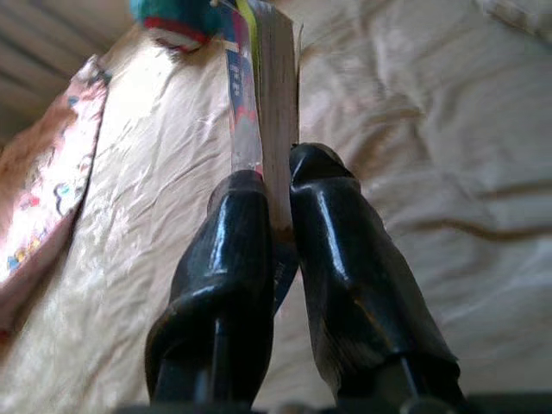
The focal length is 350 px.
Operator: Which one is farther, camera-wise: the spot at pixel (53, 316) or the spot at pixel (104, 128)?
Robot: Probably the spot at pixel (104, 128).
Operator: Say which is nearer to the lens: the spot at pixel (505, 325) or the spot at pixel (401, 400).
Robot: Looks like the spot at pixel (401, 400).
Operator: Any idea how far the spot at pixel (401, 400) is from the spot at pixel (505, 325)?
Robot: I get 21.9 cm.
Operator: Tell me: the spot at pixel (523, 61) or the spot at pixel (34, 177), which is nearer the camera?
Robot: The spot at pixel (523, 61), it seems.
